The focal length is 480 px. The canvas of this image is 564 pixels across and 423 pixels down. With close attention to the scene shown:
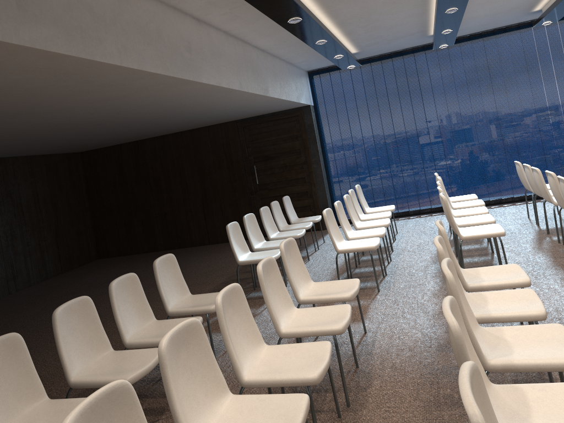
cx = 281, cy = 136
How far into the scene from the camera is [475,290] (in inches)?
132

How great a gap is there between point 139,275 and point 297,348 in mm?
6042

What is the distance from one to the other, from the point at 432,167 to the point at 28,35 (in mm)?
7696

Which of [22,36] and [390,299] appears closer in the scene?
[22,36]

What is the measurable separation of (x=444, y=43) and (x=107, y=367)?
686 centimetres

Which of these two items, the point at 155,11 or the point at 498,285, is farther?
the point at 155,11

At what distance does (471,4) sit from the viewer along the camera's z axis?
655cm

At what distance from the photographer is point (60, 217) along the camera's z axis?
396 inches

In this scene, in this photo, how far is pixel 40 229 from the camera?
9.49 metres

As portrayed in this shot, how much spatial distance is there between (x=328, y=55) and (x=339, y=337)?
4230 mm

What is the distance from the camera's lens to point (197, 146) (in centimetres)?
1016

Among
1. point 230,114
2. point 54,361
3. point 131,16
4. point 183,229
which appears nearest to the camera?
point 131,16

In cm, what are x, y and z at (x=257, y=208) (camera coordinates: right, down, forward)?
(-50, 146, 983)

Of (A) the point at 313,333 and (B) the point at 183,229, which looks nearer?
(A) the point at 313,333

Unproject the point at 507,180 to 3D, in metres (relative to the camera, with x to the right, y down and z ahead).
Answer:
(4.06, 0.78, 8.70)

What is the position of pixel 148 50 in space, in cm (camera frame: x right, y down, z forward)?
(-110, -72, 401)

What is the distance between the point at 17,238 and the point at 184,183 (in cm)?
324

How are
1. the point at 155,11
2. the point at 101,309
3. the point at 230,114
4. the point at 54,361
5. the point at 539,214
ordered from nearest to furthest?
the point at 155,11 → the point at 54,361 → the point at 101,309 → the point at 539,214 → the point at 230,114

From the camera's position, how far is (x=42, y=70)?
130 inches

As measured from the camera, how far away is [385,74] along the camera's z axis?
30.4 ft

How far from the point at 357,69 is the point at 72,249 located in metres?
7.01

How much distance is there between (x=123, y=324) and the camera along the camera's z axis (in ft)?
11.6

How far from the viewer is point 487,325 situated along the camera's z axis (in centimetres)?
379
